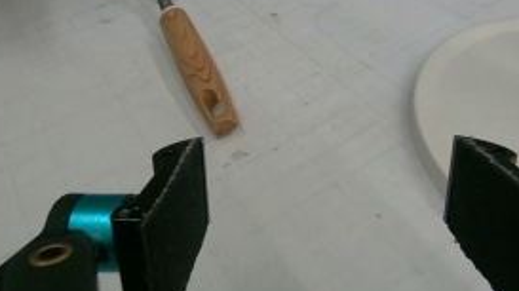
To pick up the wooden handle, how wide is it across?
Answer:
2.1 cm
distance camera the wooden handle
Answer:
25.4 cm
